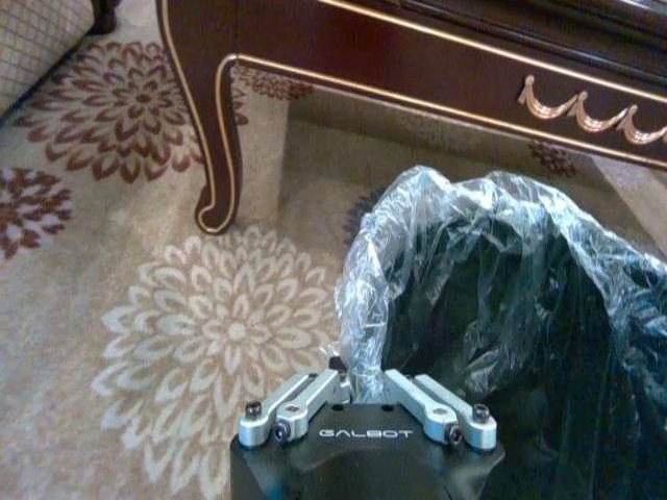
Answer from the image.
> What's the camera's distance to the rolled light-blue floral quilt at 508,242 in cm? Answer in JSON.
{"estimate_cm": null}
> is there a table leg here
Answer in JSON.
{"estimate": true}
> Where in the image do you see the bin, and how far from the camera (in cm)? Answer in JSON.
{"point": [501, 302], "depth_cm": 22.6}
